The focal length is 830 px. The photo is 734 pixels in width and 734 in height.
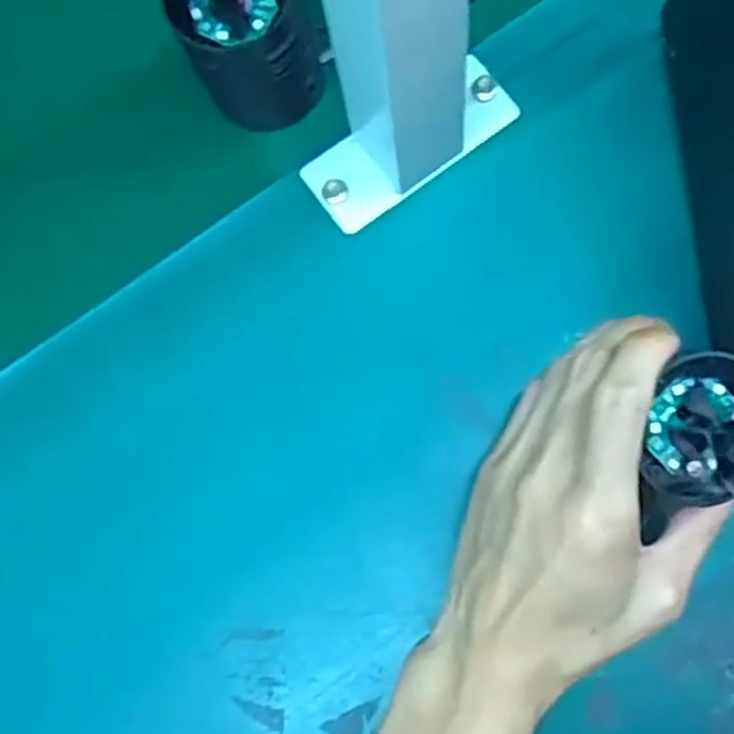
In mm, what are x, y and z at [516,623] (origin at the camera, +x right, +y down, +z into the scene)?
(53, 91, 286)

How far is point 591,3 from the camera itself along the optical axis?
1.308 ft

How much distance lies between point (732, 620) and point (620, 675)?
0.053 m

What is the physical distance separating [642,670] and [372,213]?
0.228m

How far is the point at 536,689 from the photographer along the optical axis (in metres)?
0.289

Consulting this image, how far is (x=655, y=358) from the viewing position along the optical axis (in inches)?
10.57

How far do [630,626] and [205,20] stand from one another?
29.5 cm

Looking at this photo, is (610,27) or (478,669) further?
(610,27)

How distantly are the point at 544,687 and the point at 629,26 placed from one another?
0.972 ft

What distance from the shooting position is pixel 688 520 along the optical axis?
11.51 inches

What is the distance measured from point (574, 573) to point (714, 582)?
95 mm

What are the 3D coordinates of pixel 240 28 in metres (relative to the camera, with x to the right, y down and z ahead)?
(-0.051, -0.139, 0.357)

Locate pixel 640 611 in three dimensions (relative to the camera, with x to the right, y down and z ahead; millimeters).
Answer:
(98, 87, 285)

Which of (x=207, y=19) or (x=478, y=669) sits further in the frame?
(x=207, y=19)

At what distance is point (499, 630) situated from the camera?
291 millimetres

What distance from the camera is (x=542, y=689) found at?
0.289 m

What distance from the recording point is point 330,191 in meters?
0.383

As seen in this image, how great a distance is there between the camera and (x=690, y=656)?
32.5 centimetres

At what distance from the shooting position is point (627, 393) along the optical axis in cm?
26.0
